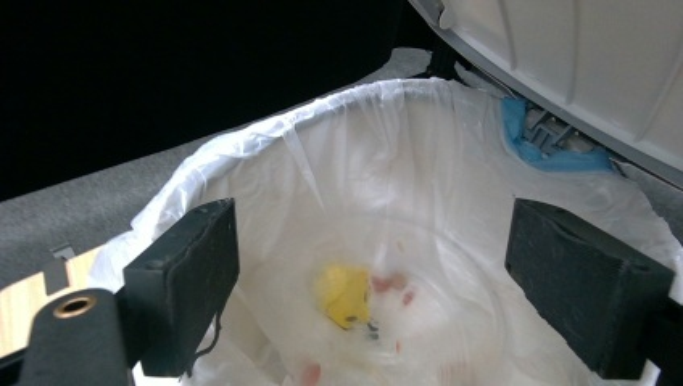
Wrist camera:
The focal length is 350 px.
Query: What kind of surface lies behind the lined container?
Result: Grey carpet-like flooring
Query: What's the camera's distance to point column 641, row 31, in inches?
Result: Approx. 3.9 in
Query: Verify: point column 558, row 79 has smaller depth from the camera than the yellow scrap at column 343, row 293.
Result: Yes
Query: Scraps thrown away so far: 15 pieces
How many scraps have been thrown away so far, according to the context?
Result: So far, 15 pieces have been thrown away.
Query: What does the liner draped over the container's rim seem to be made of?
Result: Thin, translucent white plastic
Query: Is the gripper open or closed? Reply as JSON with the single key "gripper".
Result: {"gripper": "open"}
